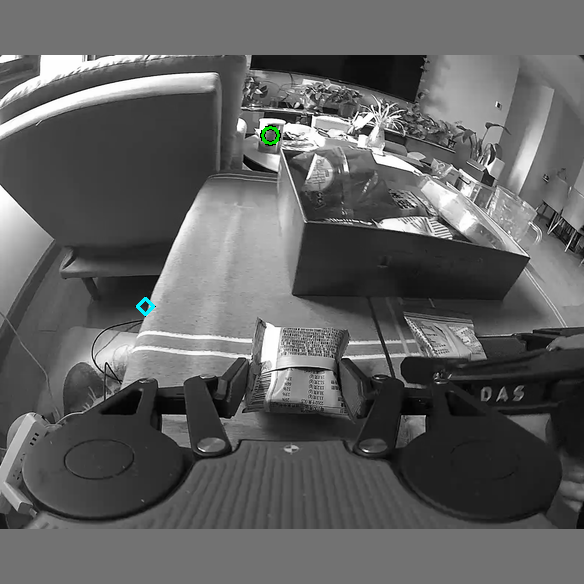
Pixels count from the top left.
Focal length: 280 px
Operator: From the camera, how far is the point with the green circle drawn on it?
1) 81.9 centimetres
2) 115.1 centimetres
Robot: 1
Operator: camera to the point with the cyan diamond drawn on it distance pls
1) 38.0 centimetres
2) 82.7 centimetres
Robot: 2
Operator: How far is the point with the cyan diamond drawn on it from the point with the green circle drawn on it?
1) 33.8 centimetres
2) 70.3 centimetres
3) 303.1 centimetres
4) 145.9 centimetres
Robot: 2
